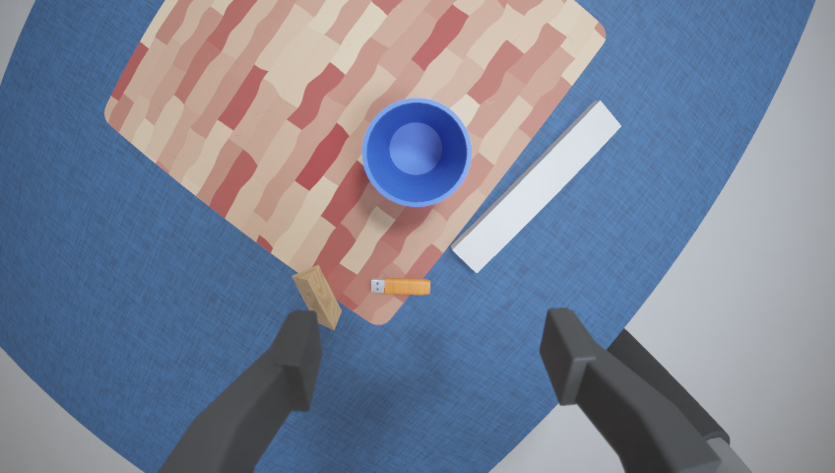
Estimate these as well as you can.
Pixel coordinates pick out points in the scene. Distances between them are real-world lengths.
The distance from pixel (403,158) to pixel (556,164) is 129 mm.
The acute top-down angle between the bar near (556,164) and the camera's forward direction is 47 degrees.
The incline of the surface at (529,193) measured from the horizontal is 0 degrees.
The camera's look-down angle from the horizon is 77 degrees.
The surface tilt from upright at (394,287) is 90 degrees.
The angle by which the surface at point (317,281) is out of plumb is 0 degrees.
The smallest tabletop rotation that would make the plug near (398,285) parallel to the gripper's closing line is 2 degrees.
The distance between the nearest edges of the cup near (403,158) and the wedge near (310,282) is 103 mm.
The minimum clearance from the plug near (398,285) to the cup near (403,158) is 87 mm.
